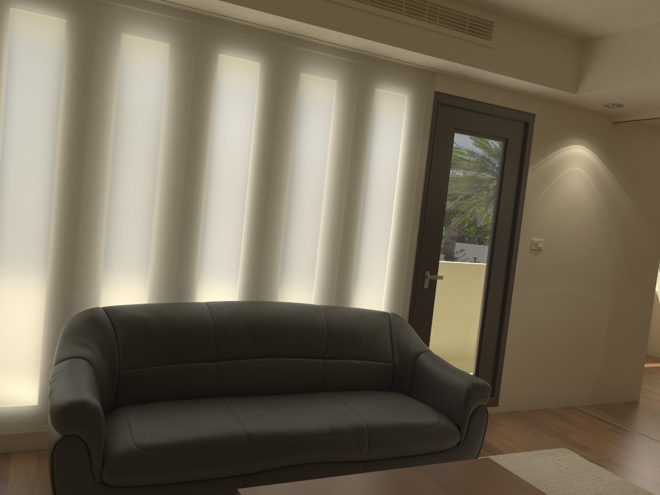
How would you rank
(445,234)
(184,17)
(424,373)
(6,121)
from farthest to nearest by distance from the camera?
(445,234) → (424,373) → (184,17) → (6,121)

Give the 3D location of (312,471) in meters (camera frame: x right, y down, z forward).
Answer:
(-0.09, 1.11, 2.83)

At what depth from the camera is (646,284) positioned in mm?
5434

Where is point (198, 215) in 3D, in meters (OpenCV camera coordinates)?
(-0.80, -0.19, 3.48)

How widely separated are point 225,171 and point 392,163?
1205mm

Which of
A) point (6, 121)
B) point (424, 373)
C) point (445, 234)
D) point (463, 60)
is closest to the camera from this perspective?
point (6, 121)

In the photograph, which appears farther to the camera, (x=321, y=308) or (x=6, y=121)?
(x=321, y=308)

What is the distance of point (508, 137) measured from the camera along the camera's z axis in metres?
4.53

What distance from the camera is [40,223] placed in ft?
10.2

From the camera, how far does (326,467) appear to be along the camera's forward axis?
287 cm

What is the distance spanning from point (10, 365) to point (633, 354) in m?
5.21

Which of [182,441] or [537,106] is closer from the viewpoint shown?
[182,441]

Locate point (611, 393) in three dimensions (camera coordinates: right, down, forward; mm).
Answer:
(2655, 1374, 5381)

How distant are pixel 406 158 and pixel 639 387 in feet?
11.4

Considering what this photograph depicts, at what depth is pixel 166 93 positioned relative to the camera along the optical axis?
3.33 metres

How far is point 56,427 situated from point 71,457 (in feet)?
0.47

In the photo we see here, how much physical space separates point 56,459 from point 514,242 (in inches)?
142

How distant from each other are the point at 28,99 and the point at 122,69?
52 cm

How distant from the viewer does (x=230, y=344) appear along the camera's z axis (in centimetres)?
321

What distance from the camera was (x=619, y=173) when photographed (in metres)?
5.11

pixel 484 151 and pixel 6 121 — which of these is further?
pixel 484 151

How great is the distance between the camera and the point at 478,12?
3878 millimetres

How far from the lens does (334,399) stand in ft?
10.6
